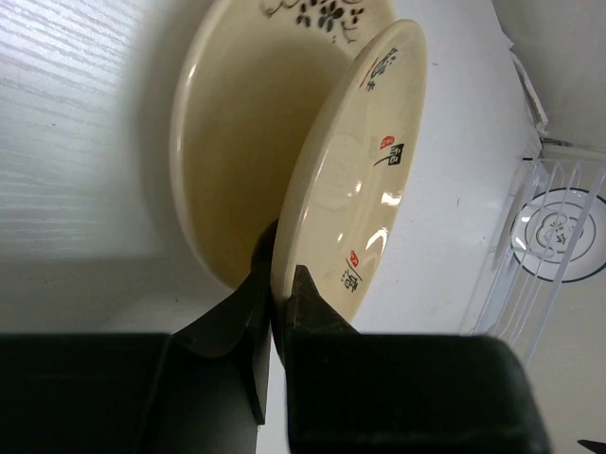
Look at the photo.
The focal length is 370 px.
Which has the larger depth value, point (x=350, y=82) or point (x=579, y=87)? It would be point (x=579, y=87).
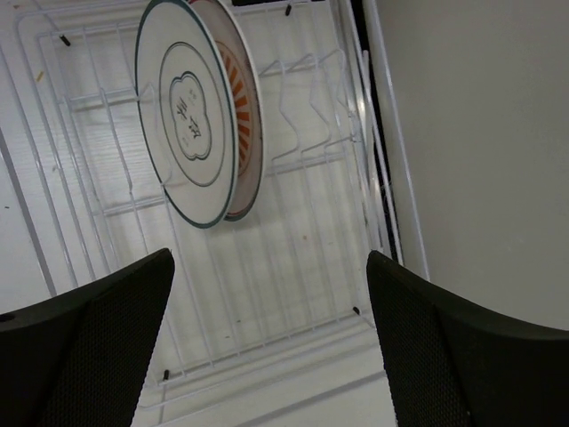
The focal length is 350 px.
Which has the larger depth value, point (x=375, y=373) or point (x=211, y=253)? It would be point (x=375, y=373).
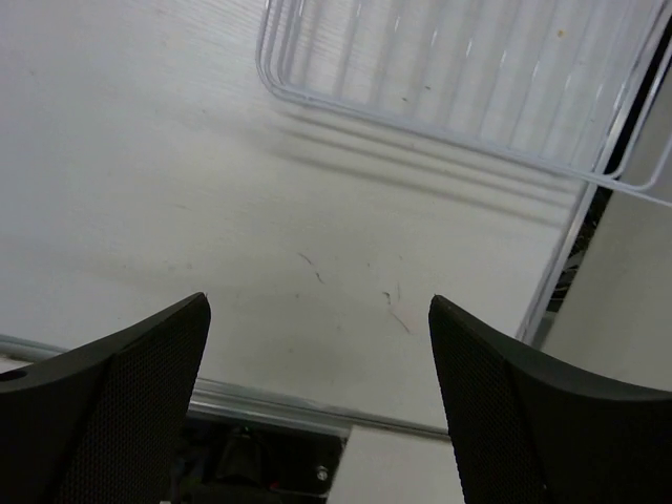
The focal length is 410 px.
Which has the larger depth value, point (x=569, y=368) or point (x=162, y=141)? It would be point (x=162, y=141).
